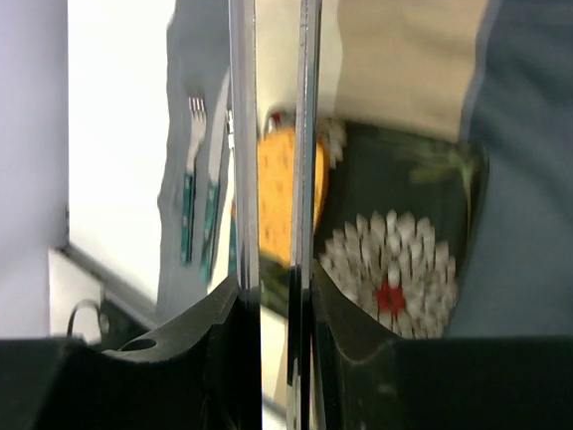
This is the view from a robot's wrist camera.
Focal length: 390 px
The depth of the spot at pixel column 64, row 210 is 71.8 centimeters.
The depth of the spot at pixel column 126, row 20 is 48.6 centimeters.
The depth of the spot at pixel column 382, row 22 is 28.0 centimeters.
The depth of the spot at pixel column 480, row 288 is 27.5 centimeters.
